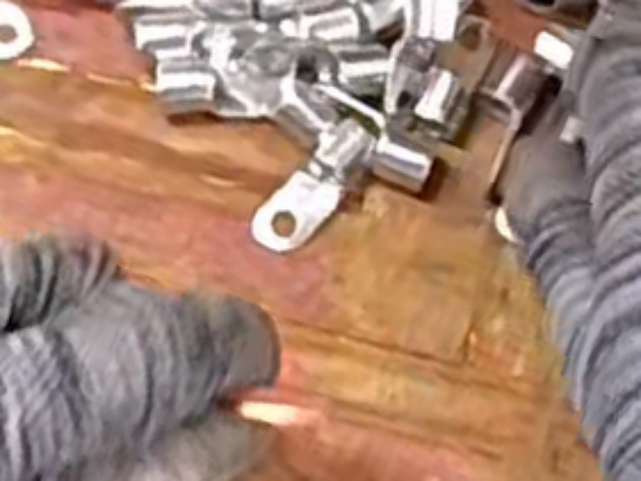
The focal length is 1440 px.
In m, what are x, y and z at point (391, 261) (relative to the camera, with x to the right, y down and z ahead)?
(0.016, 0.005, 0.319)

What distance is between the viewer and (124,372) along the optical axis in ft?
0.643

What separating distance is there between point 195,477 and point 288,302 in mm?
108

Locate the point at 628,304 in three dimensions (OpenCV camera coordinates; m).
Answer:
(0.053, 0.011, 0.248)

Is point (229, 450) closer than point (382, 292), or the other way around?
point (229, 450)

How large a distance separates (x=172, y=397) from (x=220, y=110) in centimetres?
13.3

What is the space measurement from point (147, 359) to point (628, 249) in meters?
0.093

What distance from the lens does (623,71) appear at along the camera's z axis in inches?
10.63

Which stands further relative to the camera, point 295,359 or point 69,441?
point 295,359

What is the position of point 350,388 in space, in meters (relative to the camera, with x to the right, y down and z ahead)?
(0.006, 0.032, 0.311)

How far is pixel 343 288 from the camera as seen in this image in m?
0.317

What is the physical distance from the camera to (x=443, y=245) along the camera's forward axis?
319 mm

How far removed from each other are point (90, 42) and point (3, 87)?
22mm

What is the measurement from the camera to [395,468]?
0.306 metres

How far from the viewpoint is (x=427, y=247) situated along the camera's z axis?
12.56 inches

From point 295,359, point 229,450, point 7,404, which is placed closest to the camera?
point 7,404

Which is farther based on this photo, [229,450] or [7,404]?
[229,450]

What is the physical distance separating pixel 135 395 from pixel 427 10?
14.5cm

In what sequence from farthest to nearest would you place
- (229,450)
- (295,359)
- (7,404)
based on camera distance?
(295,359) > (229,450) > (7,404)

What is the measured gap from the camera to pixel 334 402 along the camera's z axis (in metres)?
0.309

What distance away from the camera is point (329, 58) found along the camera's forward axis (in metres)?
0.320

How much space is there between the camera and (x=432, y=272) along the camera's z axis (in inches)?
12.52
